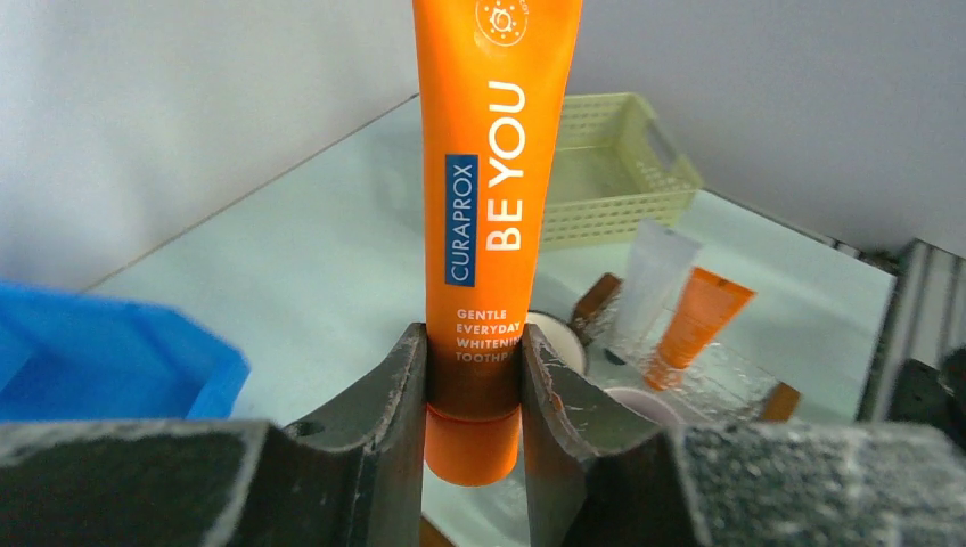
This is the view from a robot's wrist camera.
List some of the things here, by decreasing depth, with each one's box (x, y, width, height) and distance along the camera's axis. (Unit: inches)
light green plastic basket: [541, 93, 162, 157], 27.6 in
clear tray: [588, 310, 191, 113], 19.0 in
blue plastic bin: [0, 284, 248, 138], 18.2 in
white round cup: [526, 311, 62, 64], 15.9 in
white round cup: [605, 387, 80, 39], 15.0 in
small orange tube: [645, 268, 110, 123], 14.7 in
white tube: [606, 219, 95, 145], 14.7 in

